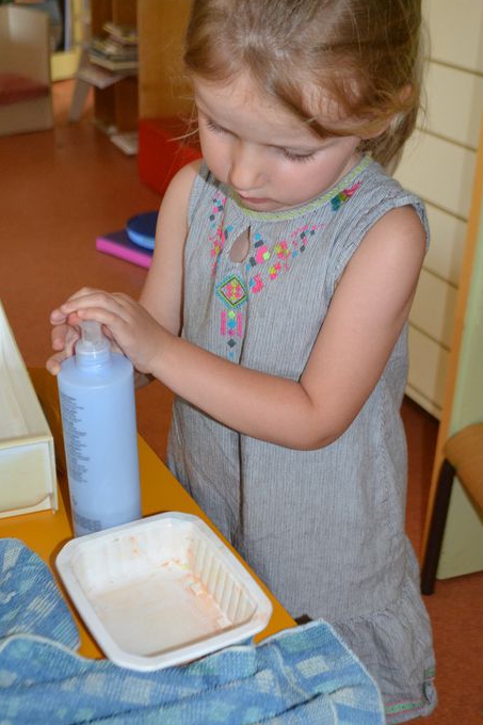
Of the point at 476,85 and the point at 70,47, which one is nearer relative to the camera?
the point at 476,85

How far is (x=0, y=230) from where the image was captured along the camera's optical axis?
141 inches

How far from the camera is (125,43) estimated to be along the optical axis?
4.48 m

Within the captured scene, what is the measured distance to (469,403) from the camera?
5.28ft

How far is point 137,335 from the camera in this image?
2.65ft

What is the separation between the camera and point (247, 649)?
0.68m

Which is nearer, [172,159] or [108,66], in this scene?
[172,159]

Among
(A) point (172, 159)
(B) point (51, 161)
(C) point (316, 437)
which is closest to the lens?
(C) point (316, 437)

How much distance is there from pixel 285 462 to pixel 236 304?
180mm

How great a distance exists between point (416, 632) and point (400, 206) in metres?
0.53

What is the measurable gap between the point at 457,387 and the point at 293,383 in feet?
2.52

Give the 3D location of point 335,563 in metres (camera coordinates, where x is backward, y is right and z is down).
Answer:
(-1.06, 0.11, 0.23)

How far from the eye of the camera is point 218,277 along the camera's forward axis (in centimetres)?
102

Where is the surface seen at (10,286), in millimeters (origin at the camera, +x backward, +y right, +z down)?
(-3085, -775, -255)

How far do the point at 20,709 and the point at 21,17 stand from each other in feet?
15.8

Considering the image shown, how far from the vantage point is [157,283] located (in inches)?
43.8

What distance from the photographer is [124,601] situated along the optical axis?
77 centimetres

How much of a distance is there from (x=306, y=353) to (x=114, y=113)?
432 centimetres

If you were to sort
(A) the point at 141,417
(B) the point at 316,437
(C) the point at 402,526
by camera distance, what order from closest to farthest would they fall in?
1. (B) the point at 316,437
2. (C) the point at 402,526
3. (A) the point at 141,417

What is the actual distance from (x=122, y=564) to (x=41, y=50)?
4.51 metres

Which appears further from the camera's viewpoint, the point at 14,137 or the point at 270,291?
the point at 14,137

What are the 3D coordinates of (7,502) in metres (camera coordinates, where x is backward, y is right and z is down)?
(-0.87, -0.22, 0.13)

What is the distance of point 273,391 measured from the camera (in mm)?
882
